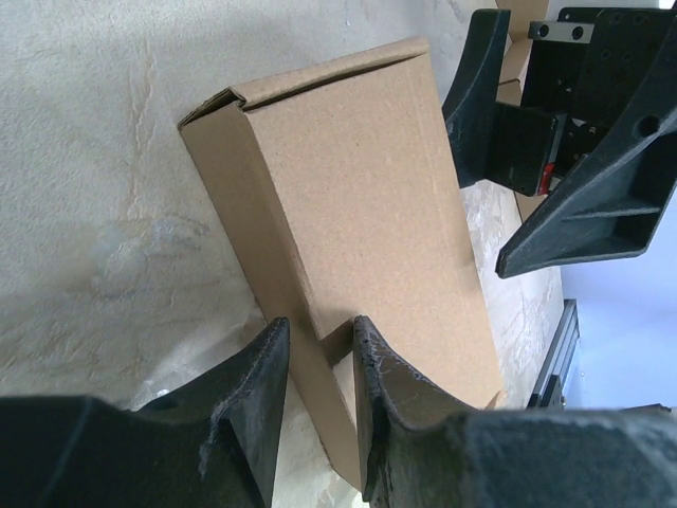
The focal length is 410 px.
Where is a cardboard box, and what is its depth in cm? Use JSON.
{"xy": [325, 164], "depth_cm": 13.3}
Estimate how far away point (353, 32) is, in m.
0.240
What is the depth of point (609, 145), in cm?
17.0
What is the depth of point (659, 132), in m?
0.163
